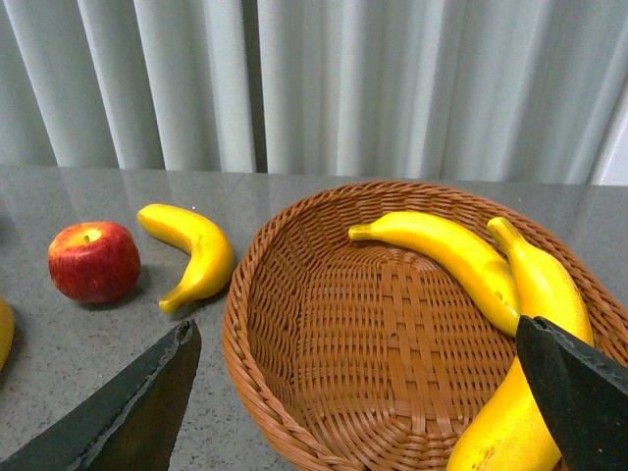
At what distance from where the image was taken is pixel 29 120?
64.3cm

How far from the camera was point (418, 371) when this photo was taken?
0.273 meters

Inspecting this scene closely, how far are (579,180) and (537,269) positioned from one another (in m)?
0.465

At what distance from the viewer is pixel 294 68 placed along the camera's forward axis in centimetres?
57.4

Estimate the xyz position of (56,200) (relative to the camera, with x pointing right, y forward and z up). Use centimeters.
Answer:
(-35.9, 53.9, 5.5)

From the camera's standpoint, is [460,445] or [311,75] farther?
[311,75]

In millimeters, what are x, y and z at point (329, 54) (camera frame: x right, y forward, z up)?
(21, 573, 274)

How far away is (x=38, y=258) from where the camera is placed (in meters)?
0.412

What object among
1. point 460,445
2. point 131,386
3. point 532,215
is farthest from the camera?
point 532,215

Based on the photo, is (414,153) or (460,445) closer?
(460,445)

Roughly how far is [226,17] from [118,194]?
0.289m

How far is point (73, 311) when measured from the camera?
339mm

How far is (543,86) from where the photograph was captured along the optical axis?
56.3cm

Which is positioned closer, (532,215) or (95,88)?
(532,215)

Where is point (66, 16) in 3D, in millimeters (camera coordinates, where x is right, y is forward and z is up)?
(-357, 557, 323)

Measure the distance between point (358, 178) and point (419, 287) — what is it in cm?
30.8

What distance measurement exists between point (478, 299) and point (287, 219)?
175mm

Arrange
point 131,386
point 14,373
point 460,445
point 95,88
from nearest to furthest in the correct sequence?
point 131,386 < point 460,445 < point 14,373 < point 95,88

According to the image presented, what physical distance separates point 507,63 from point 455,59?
7.4 cm

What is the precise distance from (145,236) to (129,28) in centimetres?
33.6

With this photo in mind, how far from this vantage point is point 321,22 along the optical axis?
21.74 inches

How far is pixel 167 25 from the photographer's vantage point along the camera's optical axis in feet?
1.806

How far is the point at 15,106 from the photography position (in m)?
0.629
